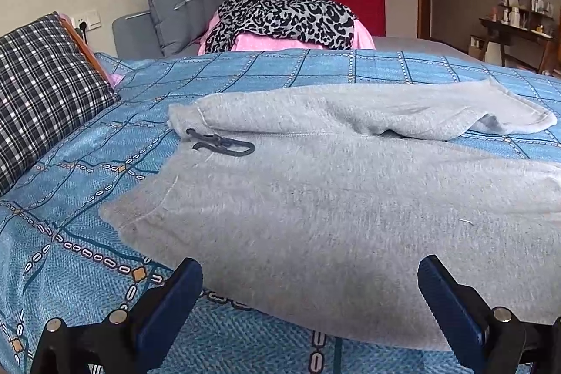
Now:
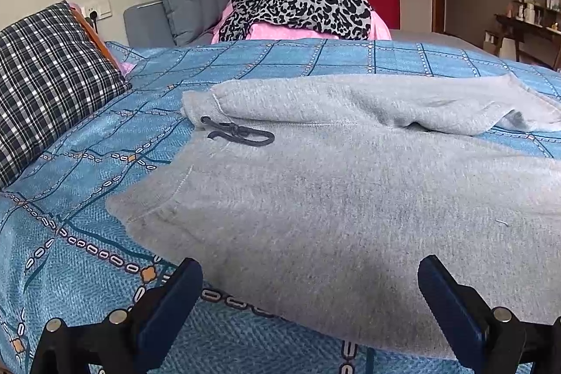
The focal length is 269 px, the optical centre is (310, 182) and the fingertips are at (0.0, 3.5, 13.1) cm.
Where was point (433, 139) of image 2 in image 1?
[406, 145]
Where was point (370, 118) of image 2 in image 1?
[345, 127]
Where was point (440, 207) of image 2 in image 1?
[405, 209]
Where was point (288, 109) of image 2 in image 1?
[267, 121]
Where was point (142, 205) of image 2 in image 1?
[133, 212]
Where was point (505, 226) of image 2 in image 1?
[469, 225]
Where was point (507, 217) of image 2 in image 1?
[471, 216]
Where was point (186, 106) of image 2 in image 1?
[172, 119]
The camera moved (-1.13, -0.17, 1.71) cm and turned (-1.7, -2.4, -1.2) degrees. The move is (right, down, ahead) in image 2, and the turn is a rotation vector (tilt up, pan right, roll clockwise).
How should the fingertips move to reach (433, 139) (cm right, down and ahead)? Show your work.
Match in image 1: (406, 145)
Lens distortion: too large to triangulate
Depth ≈ 26.8 cm
Right of the camera ≈ 13.4 cm
Down from the camera ≈ -4.7 cm
Offset = (right, down, depth) − fingertips = (13.4, -4.7, 26.8) − (0.0, 3.5, 13.1) = (13.4, -8.2, 13.7) cm
Is that point where the fingertips would close? no
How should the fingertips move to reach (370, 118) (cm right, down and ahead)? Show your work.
Match in image 1: (345, 127)
Lens distortion: too large to triangulate
Depth ≈ 28.3 cm
Right of the camera ≈ 6.6 cm
Down from the camera ≈ -7.0 cm
Offset = (right, down, depth) − fingertips = (6.6, -7.0, 28.3) − (0.0, 3.5, 13.1) = (6.6, -10.5, 15.2) cm
Is that point where the fingertips would close? no
